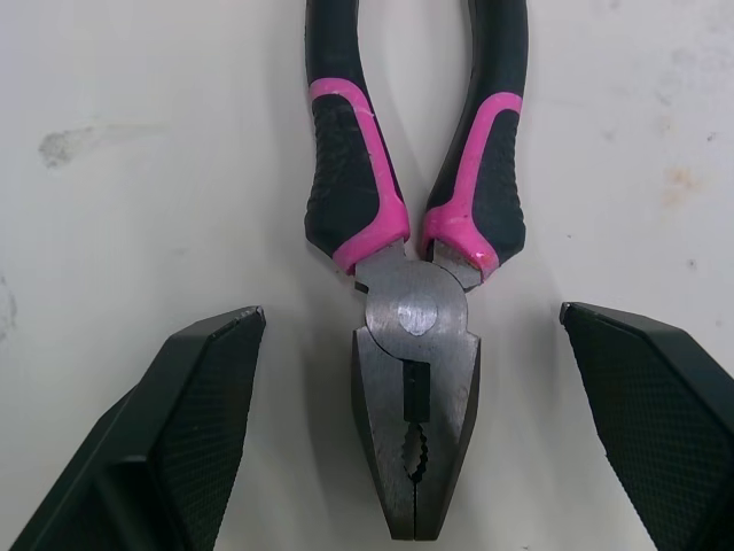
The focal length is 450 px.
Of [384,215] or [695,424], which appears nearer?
[695,424]

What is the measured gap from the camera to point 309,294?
0.109 m

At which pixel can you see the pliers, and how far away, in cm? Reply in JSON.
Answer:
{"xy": [412, 287], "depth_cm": 9.0}

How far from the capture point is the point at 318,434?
100 mm

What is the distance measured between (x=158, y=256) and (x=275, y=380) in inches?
1.65

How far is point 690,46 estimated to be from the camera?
0.132m

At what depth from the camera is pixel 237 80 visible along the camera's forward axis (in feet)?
0.398

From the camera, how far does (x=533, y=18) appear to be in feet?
0.421

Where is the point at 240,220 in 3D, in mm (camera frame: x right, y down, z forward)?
(-32, -13, 112)

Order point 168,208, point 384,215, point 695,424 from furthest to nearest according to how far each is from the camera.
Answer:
point 168,208 → point 384,215 → point 695,424

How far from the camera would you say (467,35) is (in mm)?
124

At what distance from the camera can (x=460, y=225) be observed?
0.092 m

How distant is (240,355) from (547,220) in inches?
3.19

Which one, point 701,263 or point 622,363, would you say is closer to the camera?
point 622,363

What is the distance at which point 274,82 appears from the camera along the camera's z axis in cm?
12.1

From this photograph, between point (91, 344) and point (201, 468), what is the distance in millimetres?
55

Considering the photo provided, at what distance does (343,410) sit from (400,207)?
1.87 inches

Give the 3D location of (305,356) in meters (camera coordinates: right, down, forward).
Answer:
(-0.015, 0.019, 0.105)
